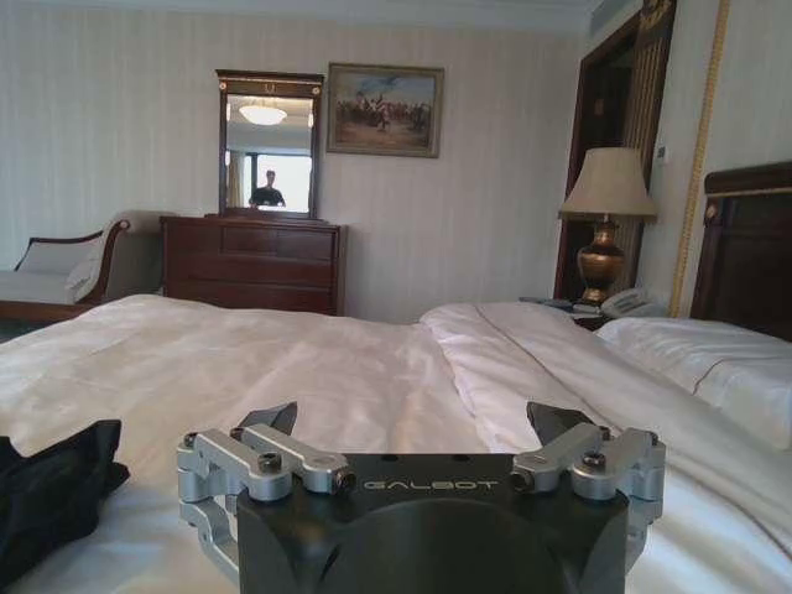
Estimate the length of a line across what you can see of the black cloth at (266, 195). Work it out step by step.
Real size ≈ 21.5 cm
Endpoints: (253, 195), (283, 197)
Apparent size = √((283 - 253)² + (197 - 195)²) = 30 px
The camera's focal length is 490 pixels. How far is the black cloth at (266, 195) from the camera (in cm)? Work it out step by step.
Distance from the camera = focal length × real size / apparent size = 490 × 21.5 / 30 = 351.2 cm
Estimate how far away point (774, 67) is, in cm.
158.9
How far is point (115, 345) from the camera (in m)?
1.092
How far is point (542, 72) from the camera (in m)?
3.366
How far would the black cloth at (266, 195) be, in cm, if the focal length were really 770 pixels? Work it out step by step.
Distance from the camera = focal length × real size / apparent size = 770 × 21.5 / 30 = 551.8 cm
